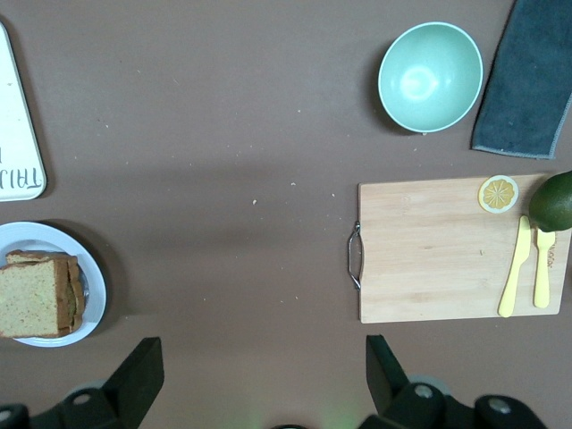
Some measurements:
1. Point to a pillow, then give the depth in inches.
This photo doesn't show any pillow.
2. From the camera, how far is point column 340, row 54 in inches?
Maybe 19.1 in.
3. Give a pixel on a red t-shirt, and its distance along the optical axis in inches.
This image doesn't seem to have a red t-shirt in it.
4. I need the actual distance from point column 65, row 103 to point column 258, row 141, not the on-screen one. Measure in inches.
Roughly 11.5 in in a straight line.
